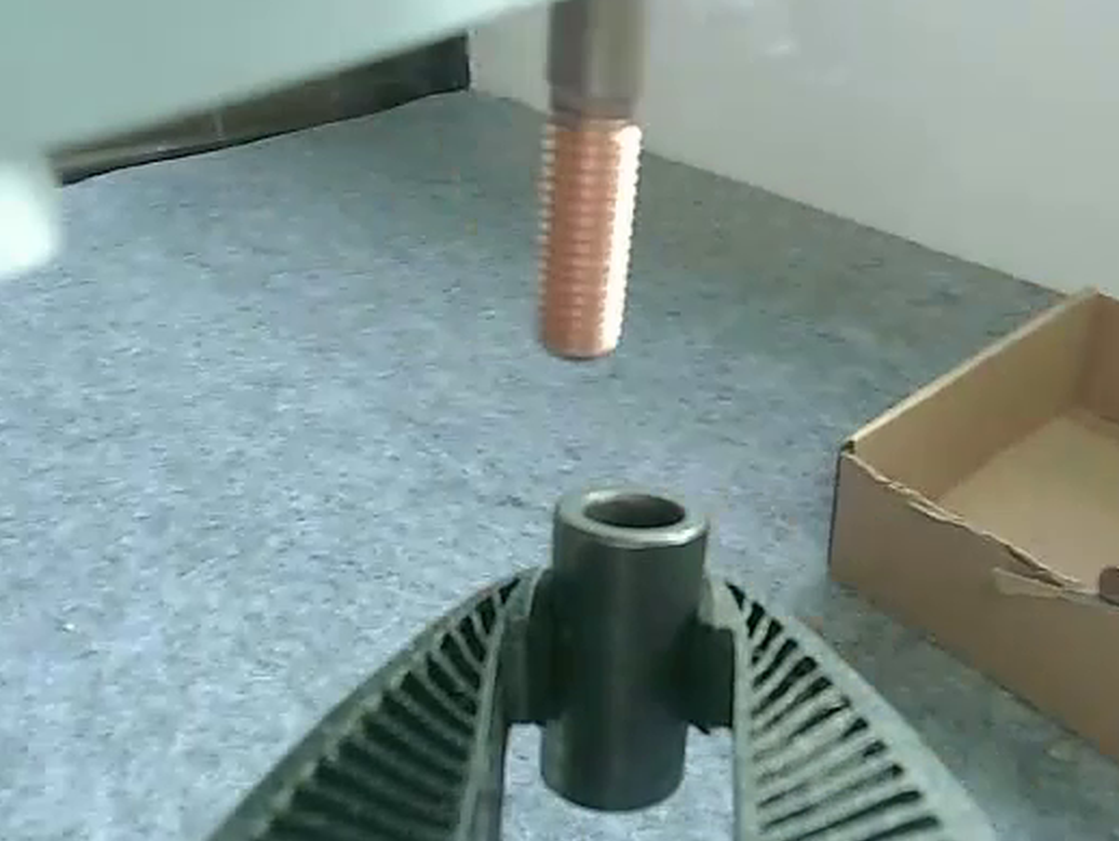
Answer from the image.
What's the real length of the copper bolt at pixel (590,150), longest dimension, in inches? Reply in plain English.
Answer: The true length of the copper bolt at pixel (590,150), not its pixel size, is 1.0 in.
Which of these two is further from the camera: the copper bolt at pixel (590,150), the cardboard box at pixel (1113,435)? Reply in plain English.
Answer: Of the copper bolt at pixel (590,150) and the cardboard box at pixel (1113,435), the camera is farther from the cardboard box.
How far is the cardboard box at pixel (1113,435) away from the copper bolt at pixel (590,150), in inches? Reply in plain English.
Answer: Measured point to point, the cardboard box at pixel (1113,435) and the copper bolt at pixel (590,150) are 13.0 in apart.
